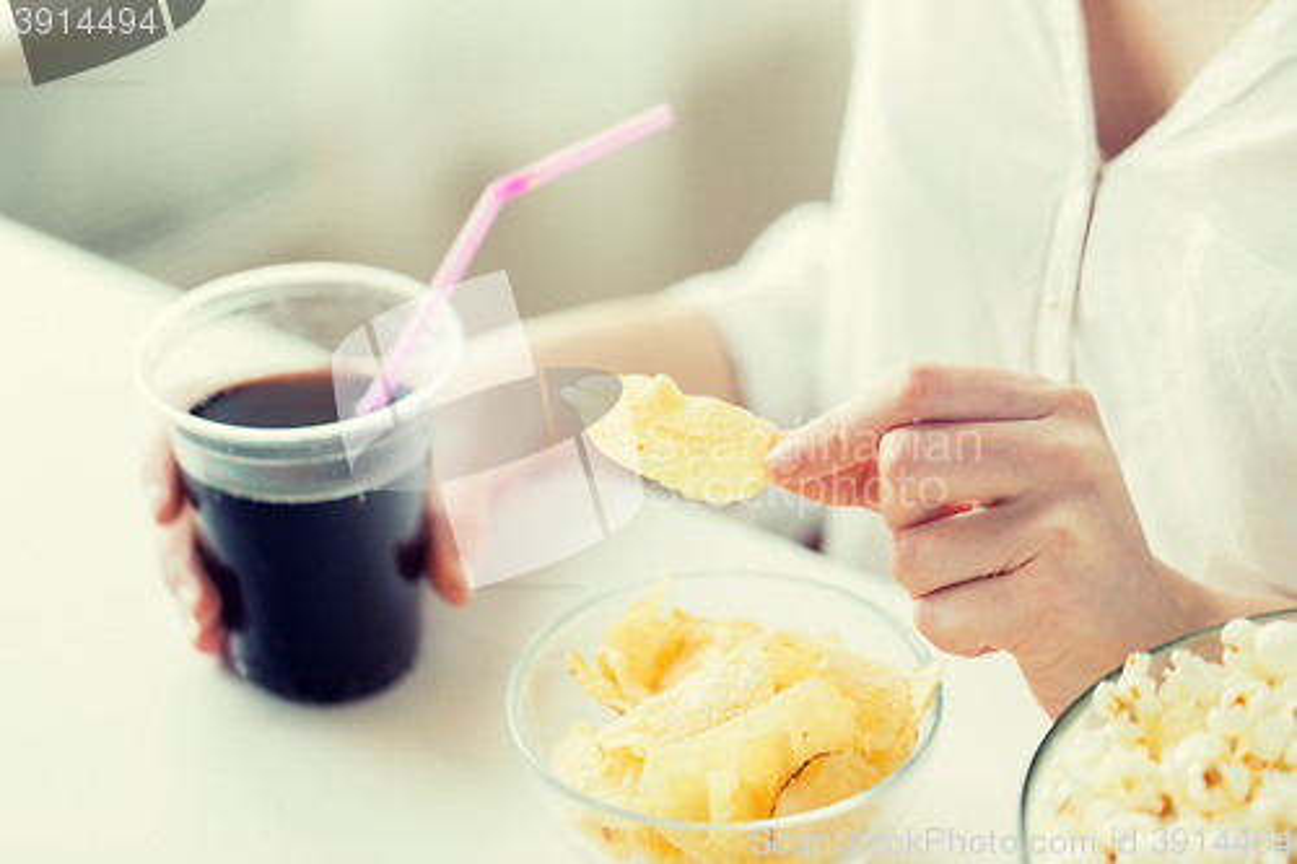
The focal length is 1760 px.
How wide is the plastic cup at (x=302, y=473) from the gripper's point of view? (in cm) 7.8 cm
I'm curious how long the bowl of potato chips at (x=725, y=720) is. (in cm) 12.2 cm
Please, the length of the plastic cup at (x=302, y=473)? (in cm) 13.8 cm
